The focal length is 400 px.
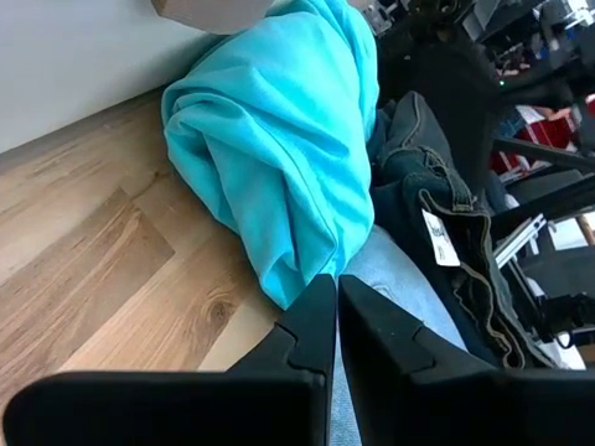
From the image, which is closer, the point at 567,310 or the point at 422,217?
the point at 422,217

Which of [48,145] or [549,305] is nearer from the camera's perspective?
[48,145]

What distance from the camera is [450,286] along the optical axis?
0.770 ft

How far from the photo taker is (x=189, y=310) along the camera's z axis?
17.3 centimetres

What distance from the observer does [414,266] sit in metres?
0.23

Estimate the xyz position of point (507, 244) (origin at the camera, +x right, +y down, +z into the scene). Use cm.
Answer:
(35.4, 3.7, 67.5)

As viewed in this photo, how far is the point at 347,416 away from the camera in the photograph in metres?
0.16

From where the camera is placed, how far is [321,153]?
0.549 ft

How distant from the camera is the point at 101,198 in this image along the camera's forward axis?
163 mm

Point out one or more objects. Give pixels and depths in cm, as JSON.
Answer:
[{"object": "teal shirt", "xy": [280, 136], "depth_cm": 16.4}]

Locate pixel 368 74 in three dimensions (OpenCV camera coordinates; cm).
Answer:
(4.4, -9.2, 25.1)

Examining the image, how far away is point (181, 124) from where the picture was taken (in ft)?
0.51

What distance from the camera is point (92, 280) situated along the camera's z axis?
14.8 cm

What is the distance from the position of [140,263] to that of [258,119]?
0.08 metres

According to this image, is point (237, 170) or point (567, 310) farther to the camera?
point (567, 310)

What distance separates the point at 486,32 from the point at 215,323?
59.3cm

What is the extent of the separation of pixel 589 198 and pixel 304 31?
657 millimetres
